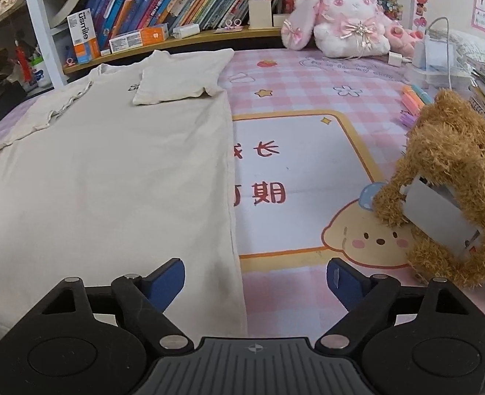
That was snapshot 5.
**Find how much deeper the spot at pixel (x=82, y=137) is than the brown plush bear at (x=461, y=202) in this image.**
about 8.5 inches

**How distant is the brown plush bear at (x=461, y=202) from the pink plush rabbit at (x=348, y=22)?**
about 17.7 inches

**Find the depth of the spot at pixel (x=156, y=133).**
about 12.5 inches

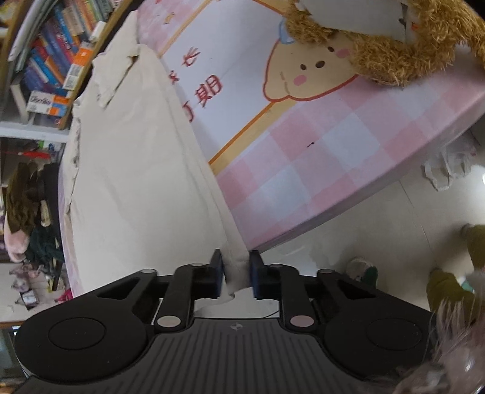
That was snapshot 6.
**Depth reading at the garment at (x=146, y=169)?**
about 9.2 inches

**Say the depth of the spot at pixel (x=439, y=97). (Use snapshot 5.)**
about 6.6 inches

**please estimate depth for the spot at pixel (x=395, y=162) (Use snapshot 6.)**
about 3.8 inches

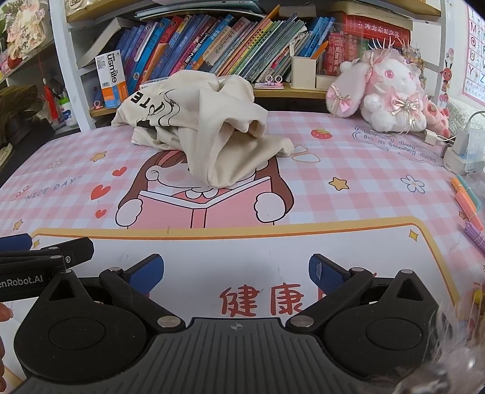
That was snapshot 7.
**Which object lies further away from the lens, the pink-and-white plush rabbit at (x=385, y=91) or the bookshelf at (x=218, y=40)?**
the bookshelf

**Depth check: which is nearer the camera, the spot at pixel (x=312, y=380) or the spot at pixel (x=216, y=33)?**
the spot at pixel (x=312, y=380)

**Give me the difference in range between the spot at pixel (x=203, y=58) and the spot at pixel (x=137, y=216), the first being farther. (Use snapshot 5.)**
about 10.5 inches

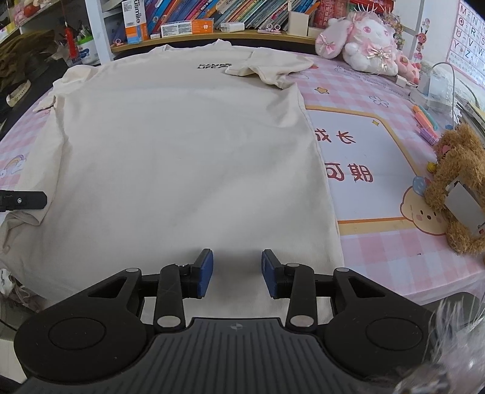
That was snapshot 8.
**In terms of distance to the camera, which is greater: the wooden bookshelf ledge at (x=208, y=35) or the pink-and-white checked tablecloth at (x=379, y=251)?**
the wooden bookshelf ledge

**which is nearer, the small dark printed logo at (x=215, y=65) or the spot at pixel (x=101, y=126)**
the spot at pixel (x=101, y=126)

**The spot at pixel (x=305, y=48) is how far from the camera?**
about 19.5 inches

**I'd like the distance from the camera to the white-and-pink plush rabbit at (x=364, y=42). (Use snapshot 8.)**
about 14.6 inches

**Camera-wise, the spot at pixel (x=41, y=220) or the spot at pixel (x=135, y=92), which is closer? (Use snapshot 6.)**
the spot at pixel (x=135, y=92)

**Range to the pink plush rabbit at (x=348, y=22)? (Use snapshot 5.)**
about 16.4 inches

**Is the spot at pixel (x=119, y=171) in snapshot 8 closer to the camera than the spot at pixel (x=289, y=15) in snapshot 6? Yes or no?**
no

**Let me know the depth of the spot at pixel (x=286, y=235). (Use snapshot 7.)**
about 7.9 inches

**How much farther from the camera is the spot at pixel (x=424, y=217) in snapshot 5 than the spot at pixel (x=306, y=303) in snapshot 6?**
3.7 inches

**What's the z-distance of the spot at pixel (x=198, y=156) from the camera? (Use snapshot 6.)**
about 7.0 inches

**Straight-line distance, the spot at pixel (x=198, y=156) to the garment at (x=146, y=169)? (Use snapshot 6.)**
about 3.5 inches

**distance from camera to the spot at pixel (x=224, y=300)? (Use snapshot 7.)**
about 6.3 inches

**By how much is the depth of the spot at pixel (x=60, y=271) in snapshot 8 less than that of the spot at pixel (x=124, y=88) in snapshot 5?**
12.0 inches

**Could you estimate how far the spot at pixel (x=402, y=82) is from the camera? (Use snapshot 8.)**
about 15.8 inches

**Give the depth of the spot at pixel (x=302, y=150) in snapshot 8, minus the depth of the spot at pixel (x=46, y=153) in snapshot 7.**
-7.3 inches

